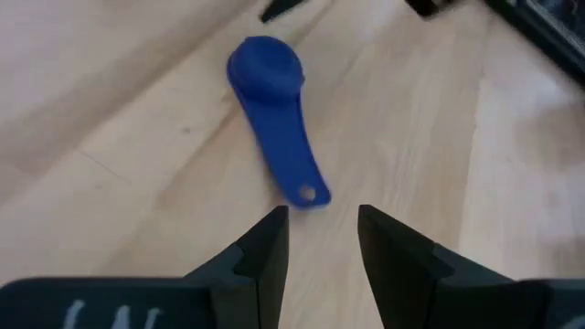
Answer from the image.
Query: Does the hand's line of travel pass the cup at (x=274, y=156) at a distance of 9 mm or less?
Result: nope
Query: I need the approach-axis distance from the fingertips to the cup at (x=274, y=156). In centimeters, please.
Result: Around 7.3 cm forward.
